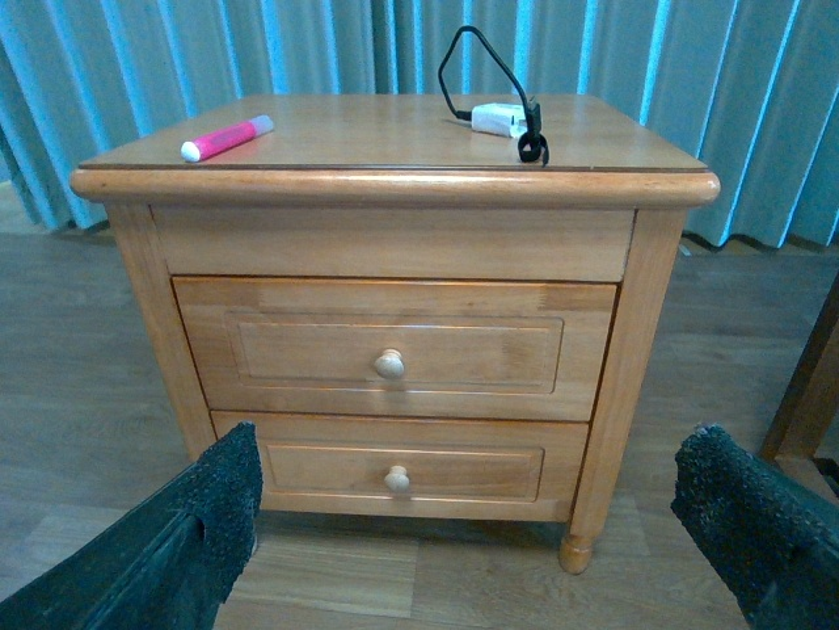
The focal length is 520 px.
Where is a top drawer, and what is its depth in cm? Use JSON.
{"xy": [490, 243], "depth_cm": 39.9}
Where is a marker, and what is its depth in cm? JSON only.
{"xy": [207, 145], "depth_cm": 39.3}
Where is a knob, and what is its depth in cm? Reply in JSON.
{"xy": [388, 366], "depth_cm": 44.3}
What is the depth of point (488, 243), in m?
0.400
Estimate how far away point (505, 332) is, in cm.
44.1
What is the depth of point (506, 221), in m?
0.389
